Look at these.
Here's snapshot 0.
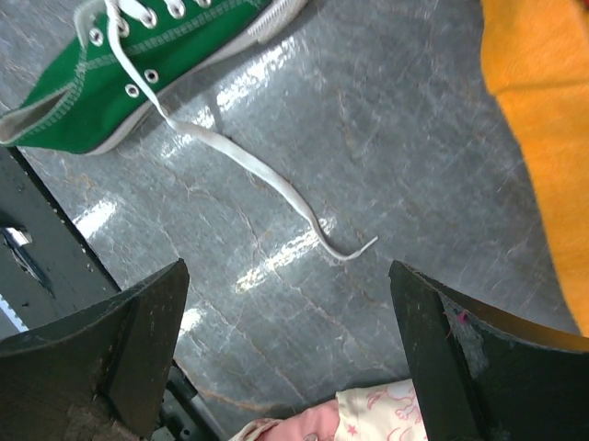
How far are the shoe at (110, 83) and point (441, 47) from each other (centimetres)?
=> roughly 21.5 centimetres
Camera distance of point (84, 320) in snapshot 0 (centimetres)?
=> roughly 8.9 centimetres
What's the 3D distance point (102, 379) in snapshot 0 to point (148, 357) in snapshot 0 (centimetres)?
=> roughly 2.6 centimetres
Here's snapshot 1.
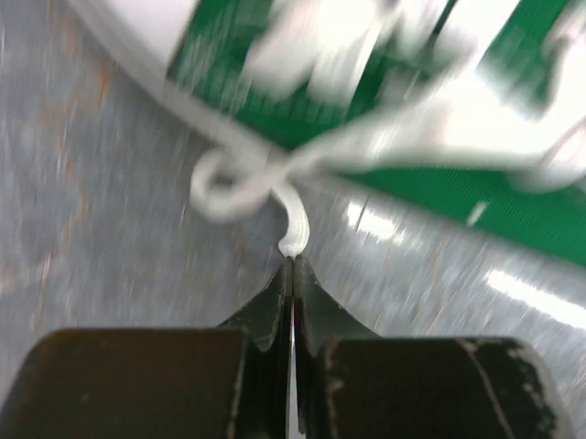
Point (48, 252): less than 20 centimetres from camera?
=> yep
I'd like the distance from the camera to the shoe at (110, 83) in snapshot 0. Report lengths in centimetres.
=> roughly 23.0 centimetres
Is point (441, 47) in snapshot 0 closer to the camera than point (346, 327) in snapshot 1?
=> nope
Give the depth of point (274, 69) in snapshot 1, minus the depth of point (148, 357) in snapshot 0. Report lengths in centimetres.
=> -2.9 centimetres
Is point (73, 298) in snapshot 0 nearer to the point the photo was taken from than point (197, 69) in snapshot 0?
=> nope
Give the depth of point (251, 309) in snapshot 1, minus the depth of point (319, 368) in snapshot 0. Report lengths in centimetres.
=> -21.3 centimetres
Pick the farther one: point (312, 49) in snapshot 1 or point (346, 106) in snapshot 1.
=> point (346, 106) in snapshot 1
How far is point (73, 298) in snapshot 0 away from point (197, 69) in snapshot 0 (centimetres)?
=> roughly 24.6 centimetres
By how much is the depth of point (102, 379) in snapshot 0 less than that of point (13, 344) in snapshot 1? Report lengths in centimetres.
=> 8.4 centimetres
